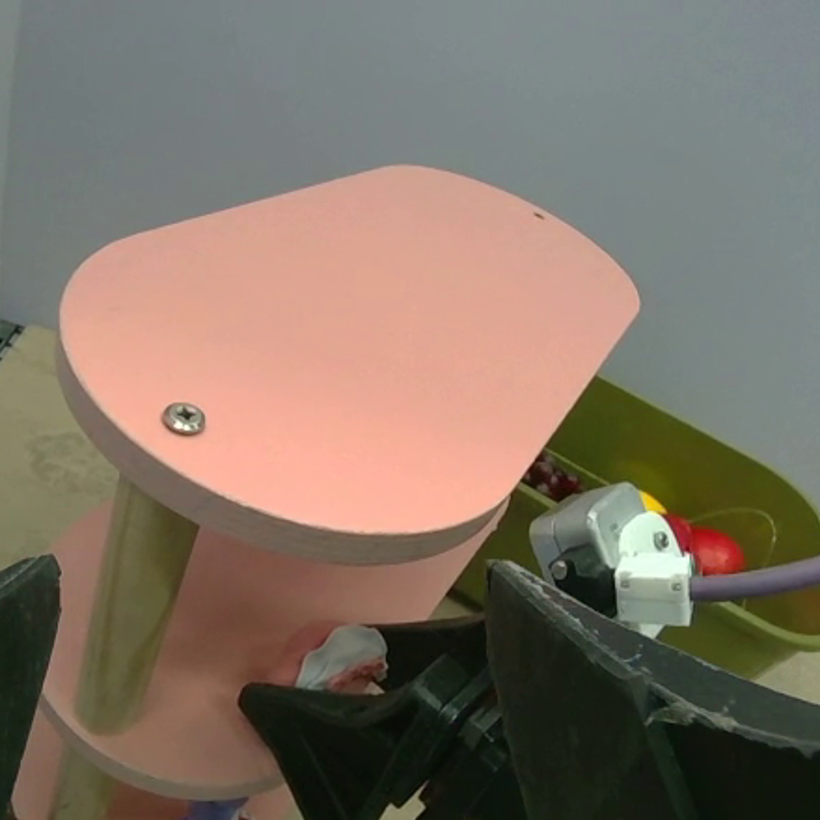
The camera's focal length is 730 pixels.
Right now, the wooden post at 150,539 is 9.5 centimeters from the gripper tips.
